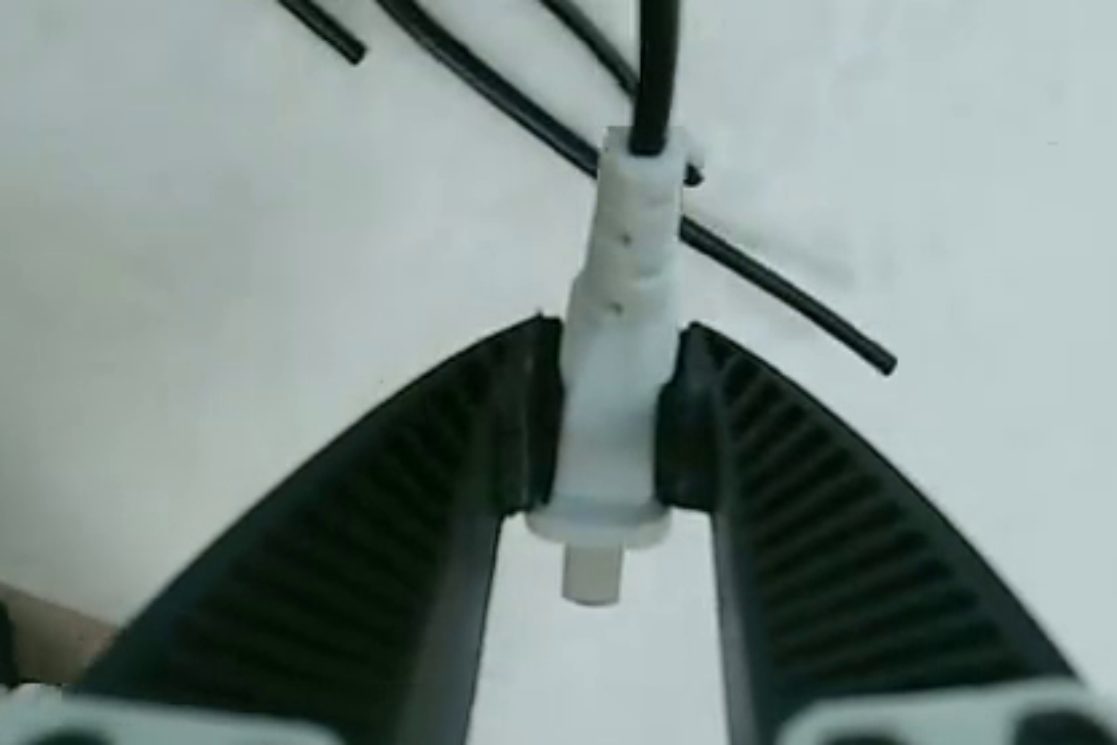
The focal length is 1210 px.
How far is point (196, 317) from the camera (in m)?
0.226
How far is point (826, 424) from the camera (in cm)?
11.3
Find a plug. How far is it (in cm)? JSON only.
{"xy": [601, 507], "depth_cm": 12.9}
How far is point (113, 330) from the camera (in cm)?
22.7
